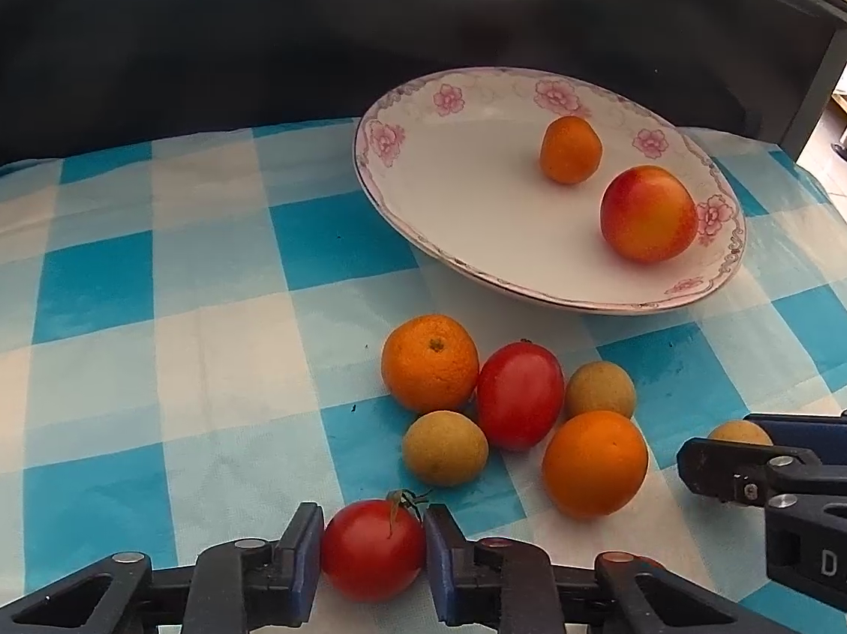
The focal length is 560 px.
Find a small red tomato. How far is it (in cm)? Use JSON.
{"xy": [372, 548], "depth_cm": 13.8}
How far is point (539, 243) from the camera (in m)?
0.230
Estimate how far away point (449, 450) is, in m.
0.167
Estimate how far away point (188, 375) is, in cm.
20.0
